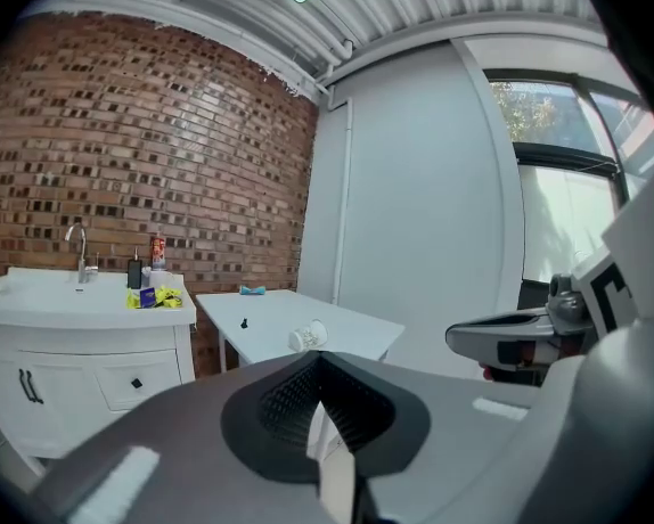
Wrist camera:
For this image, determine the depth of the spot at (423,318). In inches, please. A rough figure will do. I'd estimate 32 inches.
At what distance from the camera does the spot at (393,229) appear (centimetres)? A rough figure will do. Around 94 centimetres.
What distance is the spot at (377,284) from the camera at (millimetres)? About 986 millimetres from the camera.
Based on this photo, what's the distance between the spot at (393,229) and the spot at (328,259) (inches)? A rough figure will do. Somewhere around 19 inches.
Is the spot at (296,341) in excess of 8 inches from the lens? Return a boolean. True
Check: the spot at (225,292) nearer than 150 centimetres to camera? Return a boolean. True
